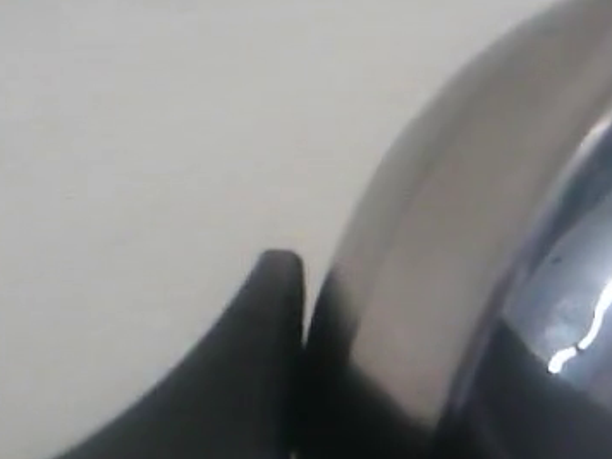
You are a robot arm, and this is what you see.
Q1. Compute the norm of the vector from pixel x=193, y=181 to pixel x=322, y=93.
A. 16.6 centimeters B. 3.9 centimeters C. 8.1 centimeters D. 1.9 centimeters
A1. B

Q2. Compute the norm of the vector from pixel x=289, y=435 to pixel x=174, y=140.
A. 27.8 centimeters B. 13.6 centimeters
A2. B

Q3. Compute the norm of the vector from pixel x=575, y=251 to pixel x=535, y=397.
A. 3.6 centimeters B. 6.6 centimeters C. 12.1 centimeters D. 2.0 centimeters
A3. B

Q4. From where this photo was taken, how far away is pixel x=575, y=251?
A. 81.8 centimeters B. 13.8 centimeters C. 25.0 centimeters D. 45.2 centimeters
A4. B

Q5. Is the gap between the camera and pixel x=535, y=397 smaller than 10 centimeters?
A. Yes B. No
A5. A

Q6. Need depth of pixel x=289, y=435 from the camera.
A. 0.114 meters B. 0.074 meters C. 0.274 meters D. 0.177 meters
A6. B

